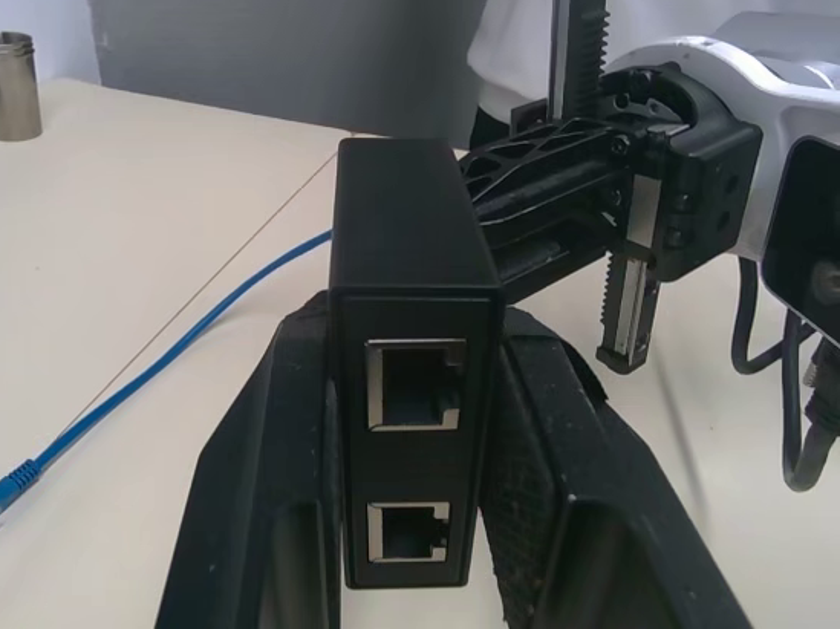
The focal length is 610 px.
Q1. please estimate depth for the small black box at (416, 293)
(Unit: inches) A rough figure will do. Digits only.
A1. 3

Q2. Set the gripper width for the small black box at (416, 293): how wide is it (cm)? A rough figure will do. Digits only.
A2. 2

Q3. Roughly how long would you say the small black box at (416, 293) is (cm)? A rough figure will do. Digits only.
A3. 7

